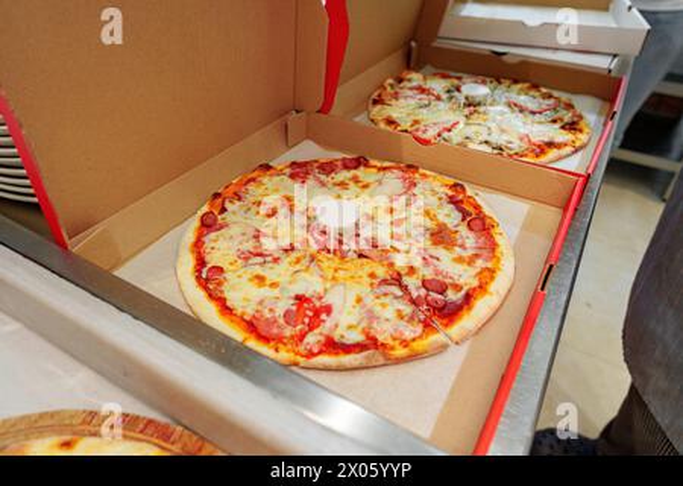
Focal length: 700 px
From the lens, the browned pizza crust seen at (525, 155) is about 874 mm away.
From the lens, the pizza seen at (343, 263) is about 669 mm away.
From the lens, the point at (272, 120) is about 822 mm away.
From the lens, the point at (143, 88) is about 623 mm away.
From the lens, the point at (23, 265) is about 525 mm away.
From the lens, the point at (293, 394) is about 444 mm away.
